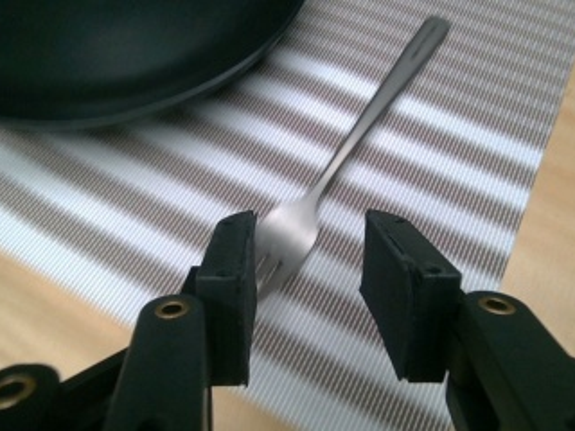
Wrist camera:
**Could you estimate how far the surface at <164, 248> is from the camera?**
The depth is 15.6 centimeters.

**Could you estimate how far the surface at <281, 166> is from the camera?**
The depth is 17.2 centimeters.

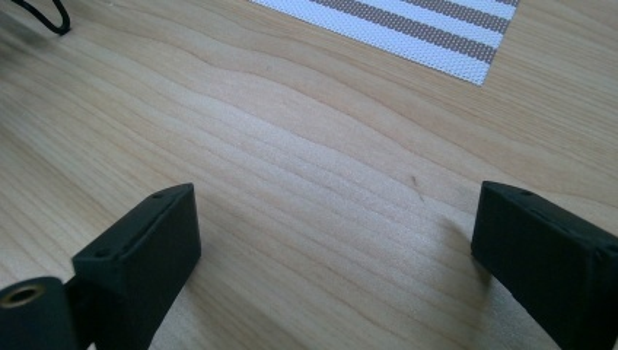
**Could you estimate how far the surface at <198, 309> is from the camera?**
The depth is 9.3 centimeters.

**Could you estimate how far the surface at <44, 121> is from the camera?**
The depth is 12.3 centimeters.

